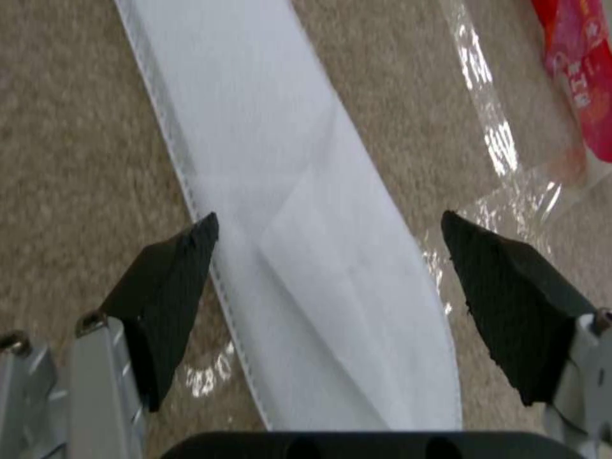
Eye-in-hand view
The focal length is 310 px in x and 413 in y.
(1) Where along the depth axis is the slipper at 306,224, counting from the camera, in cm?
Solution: 15.6 centimetres
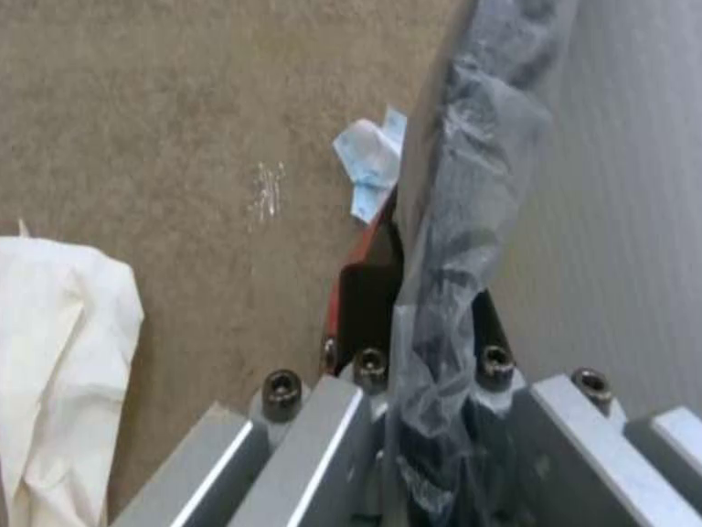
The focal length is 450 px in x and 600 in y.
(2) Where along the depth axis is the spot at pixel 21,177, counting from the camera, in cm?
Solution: 36.9 centimetres
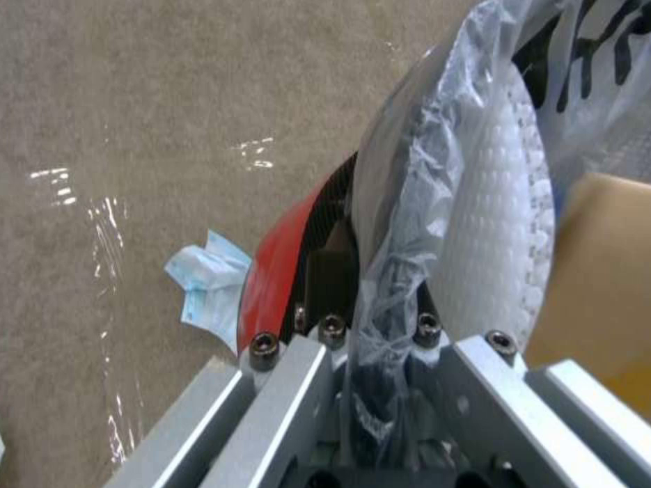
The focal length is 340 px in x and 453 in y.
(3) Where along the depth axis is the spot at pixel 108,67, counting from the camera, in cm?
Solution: 50.6 centimetres
